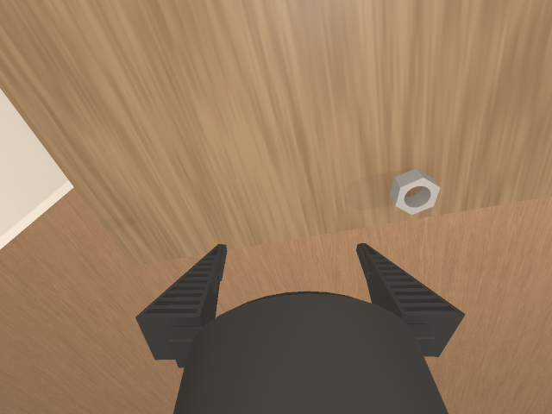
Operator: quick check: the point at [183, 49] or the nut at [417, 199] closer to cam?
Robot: The point at [183, 49].
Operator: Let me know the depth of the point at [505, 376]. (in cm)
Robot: Approx. 197.4cm.
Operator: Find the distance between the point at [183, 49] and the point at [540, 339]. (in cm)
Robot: Approx. 241.1cm.
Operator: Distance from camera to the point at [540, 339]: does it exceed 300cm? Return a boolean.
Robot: False
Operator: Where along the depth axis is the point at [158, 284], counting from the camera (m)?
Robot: Approx. 1.548m.
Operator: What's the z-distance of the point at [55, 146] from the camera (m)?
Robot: Approx. 0.196m.
